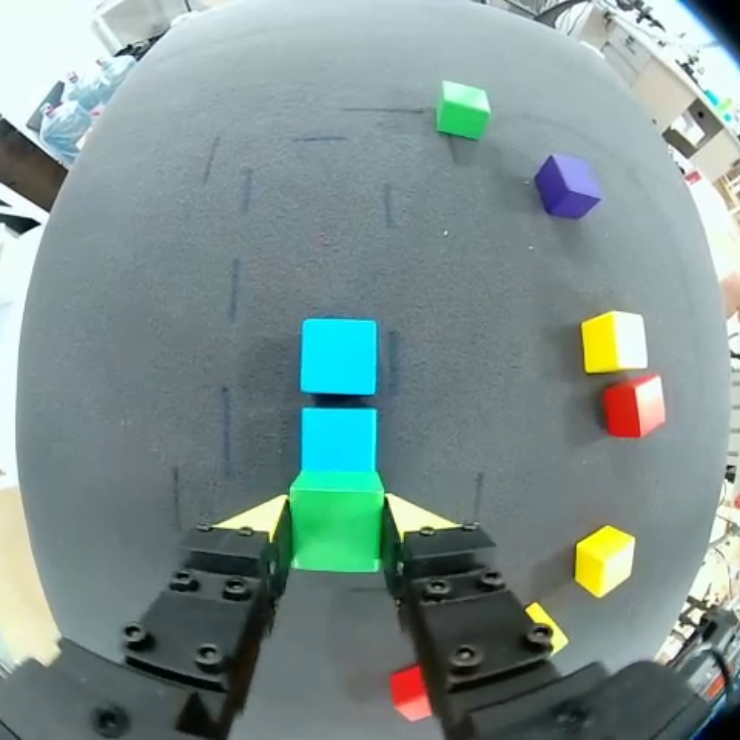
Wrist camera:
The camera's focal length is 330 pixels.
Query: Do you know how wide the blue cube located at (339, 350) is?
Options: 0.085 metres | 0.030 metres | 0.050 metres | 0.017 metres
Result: 0.030 metres
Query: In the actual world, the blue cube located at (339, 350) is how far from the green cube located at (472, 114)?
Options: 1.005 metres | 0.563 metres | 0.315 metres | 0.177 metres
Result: 0.177 metres
